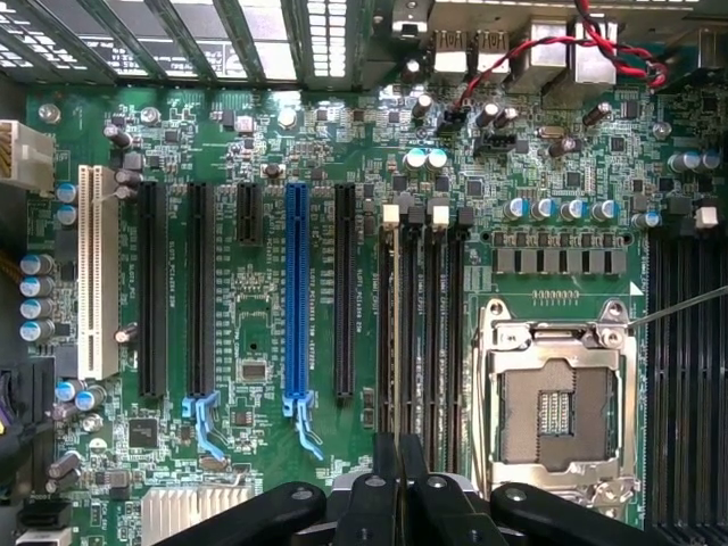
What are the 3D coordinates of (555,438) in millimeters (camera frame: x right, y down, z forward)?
(87, 73, 201)

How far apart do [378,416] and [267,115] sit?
14.2 centimetres

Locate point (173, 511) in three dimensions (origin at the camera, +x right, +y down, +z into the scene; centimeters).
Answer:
(-8.1, 10.0, 19.0)

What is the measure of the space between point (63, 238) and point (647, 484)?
28.3 cm

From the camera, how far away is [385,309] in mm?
197

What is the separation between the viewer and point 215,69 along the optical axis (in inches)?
7.11

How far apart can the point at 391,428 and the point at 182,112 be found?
16.6 centimetres

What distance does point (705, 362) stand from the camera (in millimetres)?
205

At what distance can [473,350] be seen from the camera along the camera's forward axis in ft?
0.653

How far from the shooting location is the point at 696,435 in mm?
205

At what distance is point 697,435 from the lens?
0.672ft

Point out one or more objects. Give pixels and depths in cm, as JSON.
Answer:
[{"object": "open processor socket", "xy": [557, 393], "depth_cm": 20.1}, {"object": "ram", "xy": [396, 340], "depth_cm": 19.1}]

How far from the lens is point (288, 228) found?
0.190m

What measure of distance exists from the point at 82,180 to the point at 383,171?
123 millimetres

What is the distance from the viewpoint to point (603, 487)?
0.656ft
